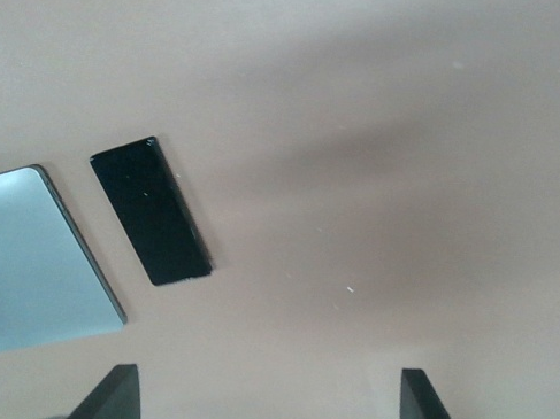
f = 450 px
**wondering how long the phone is**
In the real world, the longest dimension of the phone is about 159 millimeters.

**What is the depth value of the phone?**
Relative to the camera, the phone sits at a depth of 462 millimeters.

